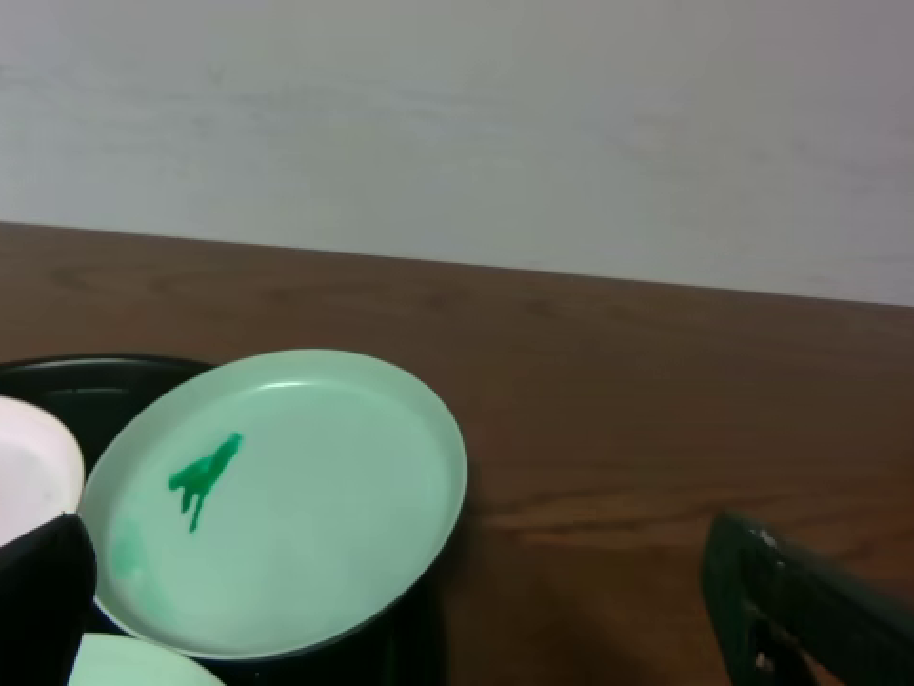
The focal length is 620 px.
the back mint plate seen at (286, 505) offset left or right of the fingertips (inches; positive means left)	1.9
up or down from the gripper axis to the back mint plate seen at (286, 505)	down
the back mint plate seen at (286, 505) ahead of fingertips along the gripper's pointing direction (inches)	6.7
